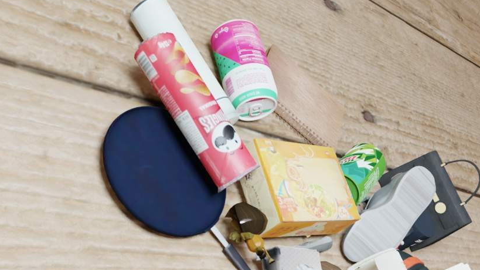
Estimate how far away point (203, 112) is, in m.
0.75
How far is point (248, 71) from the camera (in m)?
0.90
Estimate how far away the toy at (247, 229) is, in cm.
77.4
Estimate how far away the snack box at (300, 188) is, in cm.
89.3
